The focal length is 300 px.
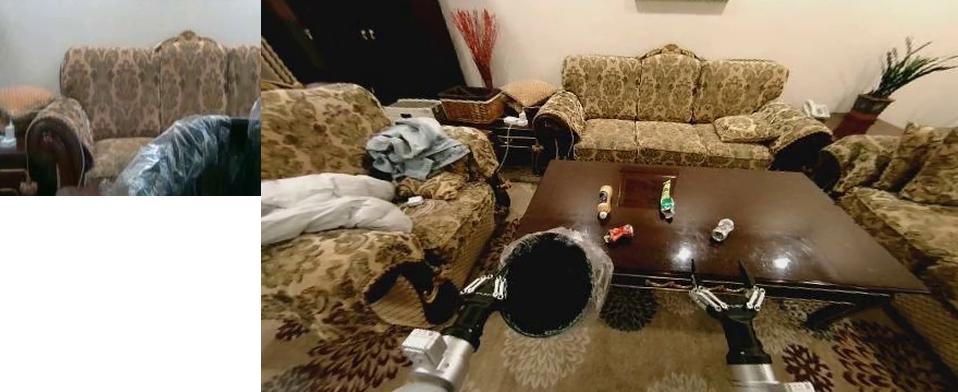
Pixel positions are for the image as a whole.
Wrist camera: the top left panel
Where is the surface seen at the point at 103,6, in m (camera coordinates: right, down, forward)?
(-0.219, -0.556, 2.449)

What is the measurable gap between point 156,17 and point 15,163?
1.43 m

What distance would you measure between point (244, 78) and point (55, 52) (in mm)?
1475

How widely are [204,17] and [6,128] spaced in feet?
5.54

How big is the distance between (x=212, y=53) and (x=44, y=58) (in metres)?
1.32

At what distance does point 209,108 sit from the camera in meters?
2.11

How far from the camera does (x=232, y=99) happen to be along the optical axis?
2.26m

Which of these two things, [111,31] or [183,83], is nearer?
[183,83]

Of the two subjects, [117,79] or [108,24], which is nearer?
[117,79]

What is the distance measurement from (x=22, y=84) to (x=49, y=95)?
0.42 meters

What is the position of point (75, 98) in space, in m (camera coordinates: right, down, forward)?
(-0.402, 0.001, 2.157)

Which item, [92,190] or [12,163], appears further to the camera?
[12,163]

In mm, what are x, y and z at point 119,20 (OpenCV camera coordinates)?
(-94, -470, 2470)

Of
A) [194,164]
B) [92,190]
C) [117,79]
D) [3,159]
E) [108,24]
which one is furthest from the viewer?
[108,24]

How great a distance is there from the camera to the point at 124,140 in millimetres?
2051

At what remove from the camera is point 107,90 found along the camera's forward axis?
2177 millimetres

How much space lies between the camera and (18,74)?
2.41 meters

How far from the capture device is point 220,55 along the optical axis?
2.30 metres

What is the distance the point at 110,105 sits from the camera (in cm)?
216.3

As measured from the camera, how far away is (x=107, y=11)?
245.5 cm

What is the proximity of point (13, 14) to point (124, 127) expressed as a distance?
1.13 m

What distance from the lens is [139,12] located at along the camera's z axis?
2481mm

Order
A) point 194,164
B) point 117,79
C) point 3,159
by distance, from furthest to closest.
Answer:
point 117,79
point 3,159
point 194,164
